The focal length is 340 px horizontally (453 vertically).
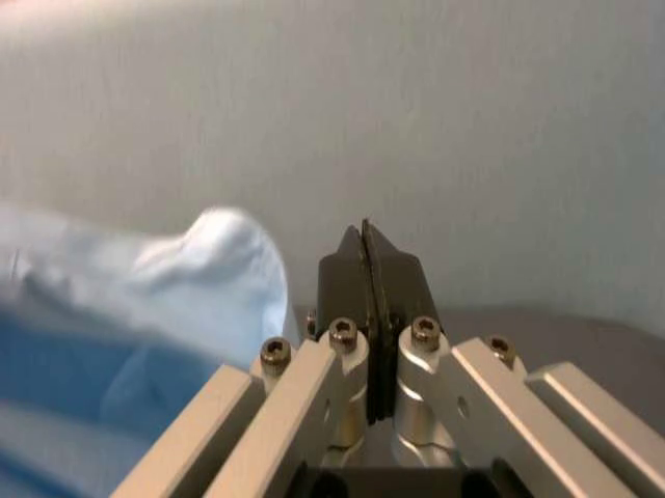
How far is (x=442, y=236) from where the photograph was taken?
437 mm

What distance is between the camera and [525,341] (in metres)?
0.41

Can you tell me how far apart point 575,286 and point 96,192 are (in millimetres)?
732

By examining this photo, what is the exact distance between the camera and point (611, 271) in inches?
15.50

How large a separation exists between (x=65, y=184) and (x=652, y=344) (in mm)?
875

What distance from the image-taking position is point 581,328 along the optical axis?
0.41 metres

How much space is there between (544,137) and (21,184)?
854mm

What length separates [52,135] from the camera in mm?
547

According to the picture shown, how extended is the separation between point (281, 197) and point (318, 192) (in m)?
0.06

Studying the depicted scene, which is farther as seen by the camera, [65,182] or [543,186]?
[65,182]

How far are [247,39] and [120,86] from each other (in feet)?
0.69

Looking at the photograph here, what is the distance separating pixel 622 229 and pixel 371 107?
0.989 feet

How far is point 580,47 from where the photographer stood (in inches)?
12.49

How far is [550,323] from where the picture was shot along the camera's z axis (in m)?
0.43

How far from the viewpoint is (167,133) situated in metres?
0.48

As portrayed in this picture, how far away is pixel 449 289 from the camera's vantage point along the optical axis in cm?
46.7

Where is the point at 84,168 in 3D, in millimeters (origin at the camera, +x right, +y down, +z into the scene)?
(-407, -102, 554)

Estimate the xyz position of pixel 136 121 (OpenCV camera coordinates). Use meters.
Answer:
(-0.280, -0.140, 0.485)

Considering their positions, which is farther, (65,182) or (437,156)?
(65,182)

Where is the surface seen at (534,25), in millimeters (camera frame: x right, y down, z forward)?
(197, -162, 320)

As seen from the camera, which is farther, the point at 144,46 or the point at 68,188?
the point at 68,188
